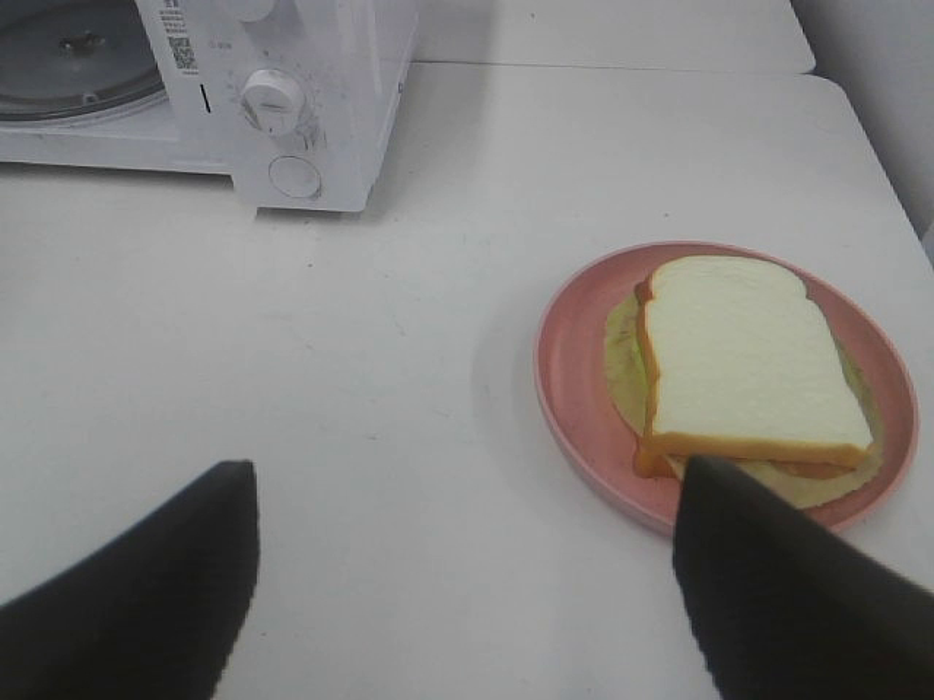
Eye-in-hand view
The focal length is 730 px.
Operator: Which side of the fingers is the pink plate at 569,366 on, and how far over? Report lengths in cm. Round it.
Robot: My estimate is 7 cm right.
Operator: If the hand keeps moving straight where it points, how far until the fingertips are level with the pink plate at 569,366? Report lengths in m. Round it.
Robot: About 0.30 m, forward only.
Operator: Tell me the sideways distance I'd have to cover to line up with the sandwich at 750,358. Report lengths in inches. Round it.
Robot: Looks like 6 in right.
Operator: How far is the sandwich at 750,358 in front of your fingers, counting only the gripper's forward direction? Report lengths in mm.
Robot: It's 253 mm.
